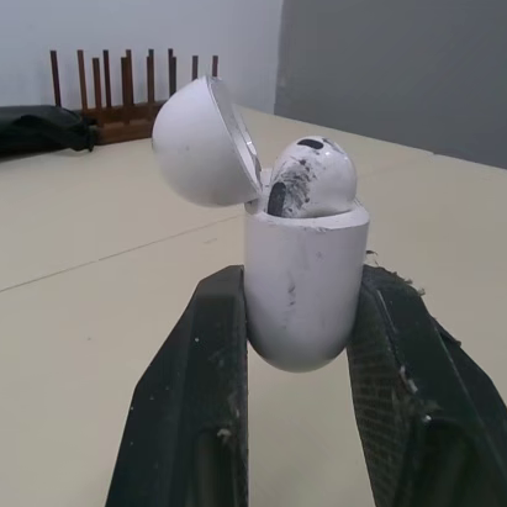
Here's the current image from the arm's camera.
**Find the depth of the earbud at pixel 315,180.
(a) 76 mm
(b) 133 mm**
a

**need width of the earbud at pixel 315,180**
14 mm

